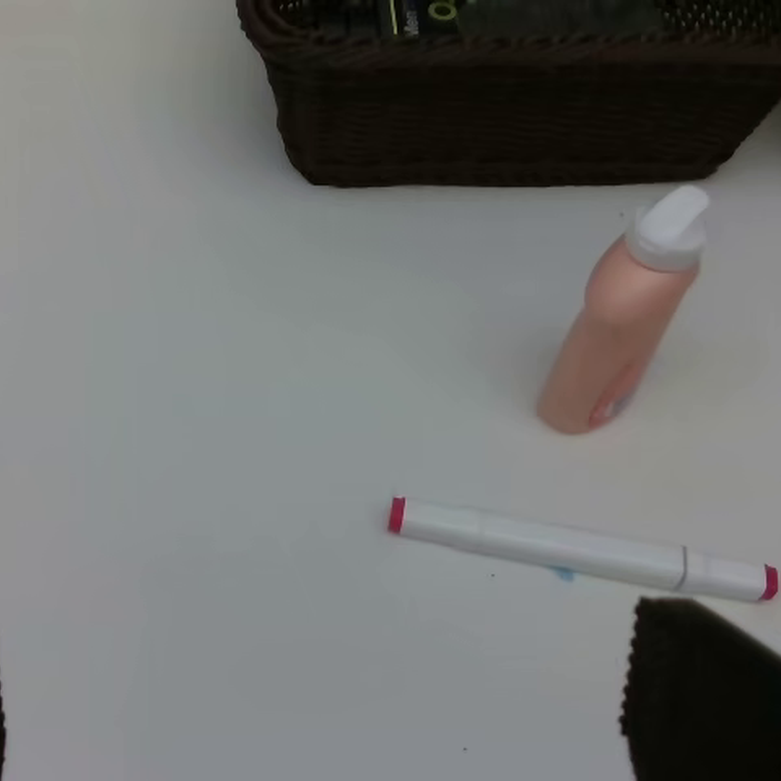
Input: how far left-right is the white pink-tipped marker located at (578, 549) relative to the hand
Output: Right: 0.119 m.
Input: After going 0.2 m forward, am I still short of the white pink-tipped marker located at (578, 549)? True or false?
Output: True.
